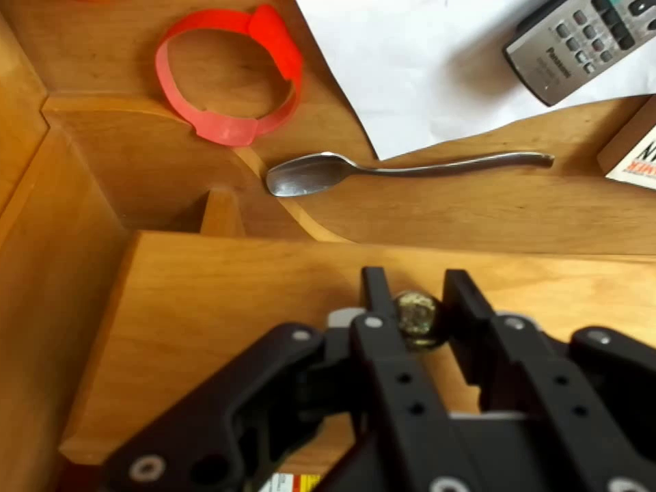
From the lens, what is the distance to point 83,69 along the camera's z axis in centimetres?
31.6

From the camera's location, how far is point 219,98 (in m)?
0.333

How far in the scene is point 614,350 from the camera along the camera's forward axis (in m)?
0.114

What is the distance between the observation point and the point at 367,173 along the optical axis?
0.369 m

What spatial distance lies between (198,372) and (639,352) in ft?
0.406

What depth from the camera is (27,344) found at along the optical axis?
304 mm

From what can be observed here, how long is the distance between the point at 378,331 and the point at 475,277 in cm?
8.1

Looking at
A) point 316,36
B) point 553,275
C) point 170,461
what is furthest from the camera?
point 316,36

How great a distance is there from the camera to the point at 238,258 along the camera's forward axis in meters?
0.193

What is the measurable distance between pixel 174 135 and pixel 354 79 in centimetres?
12.8

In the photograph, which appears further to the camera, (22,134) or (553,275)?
(22,134)

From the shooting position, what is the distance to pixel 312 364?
116 mm

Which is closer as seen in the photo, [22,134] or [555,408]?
[555,408]

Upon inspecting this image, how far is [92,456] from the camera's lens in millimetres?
147

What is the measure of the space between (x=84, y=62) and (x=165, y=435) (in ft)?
0.971

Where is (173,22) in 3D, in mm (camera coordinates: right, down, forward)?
(-88, -128, 286)

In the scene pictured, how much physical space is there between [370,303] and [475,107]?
228mm

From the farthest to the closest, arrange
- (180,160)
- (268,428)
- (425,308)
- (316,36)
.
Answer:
(180,160)
(316,36)
(425,308)
(268,428)

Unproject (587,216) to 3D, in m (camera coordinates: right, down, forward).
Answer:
(0.213, -0.024, 0.415)

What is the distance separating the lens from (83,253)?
0.366m

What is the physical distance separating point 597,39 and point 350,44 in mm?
130

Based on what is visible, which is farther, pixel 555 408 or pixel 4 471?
pixel 4 471

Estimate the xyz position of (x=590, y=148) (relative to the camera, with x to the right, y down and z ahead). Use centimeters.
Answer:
(18.5, -6.9, 35.5)
